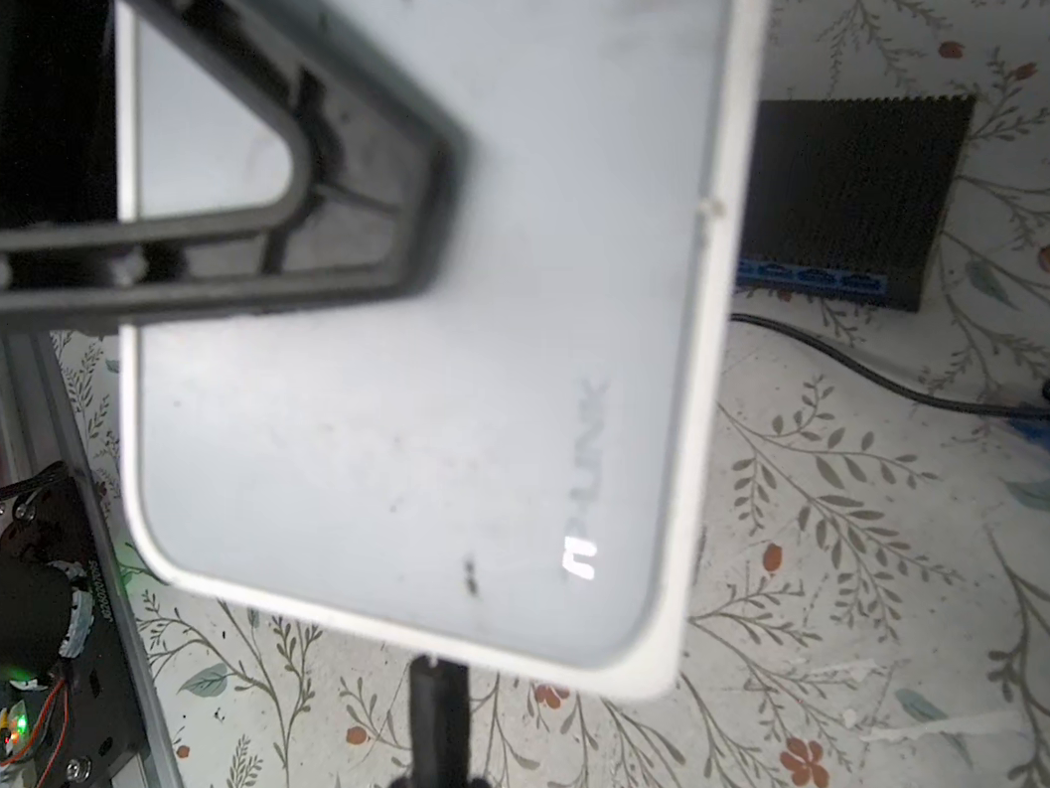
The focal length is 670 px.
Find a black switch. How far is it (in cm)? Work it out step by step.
Pixel: (856, 194)
Endpoints: (837, 298), (868, 99)
Size in the image = √((868 - 837)² + (298 - 99)²) = 201 px
Physical size ≈ 7.1 cm
Depth = focal length · physical size / size in the image = 670 · 7.1 / 201 = 23.7 cm
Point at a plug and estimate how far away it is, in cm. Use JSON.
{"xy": [439, 710], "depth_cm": 9.4}
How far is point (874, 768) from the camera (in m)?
0.207
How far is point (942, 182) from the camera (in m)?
0.228
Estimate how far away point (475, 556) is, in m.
0.073
